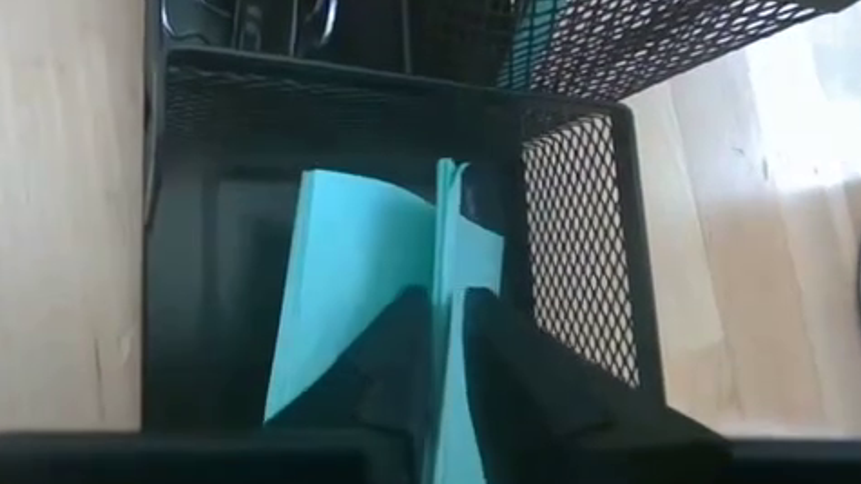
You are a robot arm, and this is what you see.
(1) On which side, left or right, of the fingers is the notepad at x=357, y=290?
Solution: left
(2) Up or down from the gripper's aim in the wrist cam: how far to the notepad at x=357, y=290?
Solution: up by 6 mm
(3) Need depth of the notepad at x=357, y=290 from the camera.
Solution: ~109 mm
